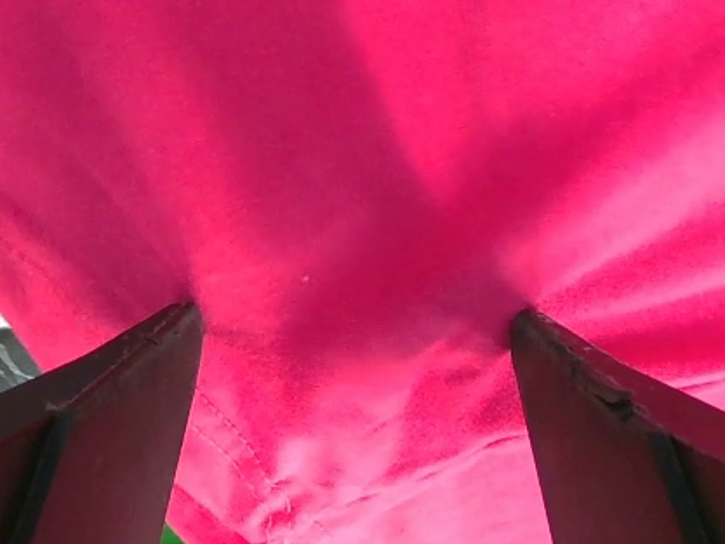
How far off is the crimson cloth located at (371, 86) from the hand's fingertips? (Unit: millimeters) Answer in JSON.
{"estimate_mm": 54}

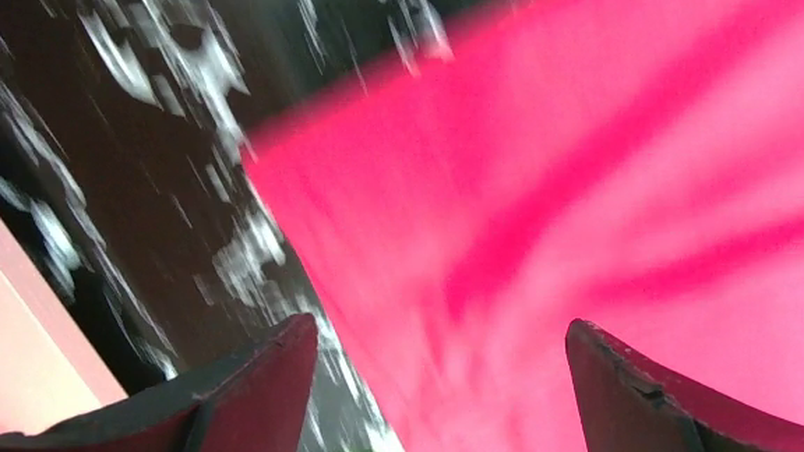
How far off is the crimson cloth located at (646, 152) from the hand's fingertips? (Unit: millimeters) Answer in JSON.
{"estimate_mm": 112}

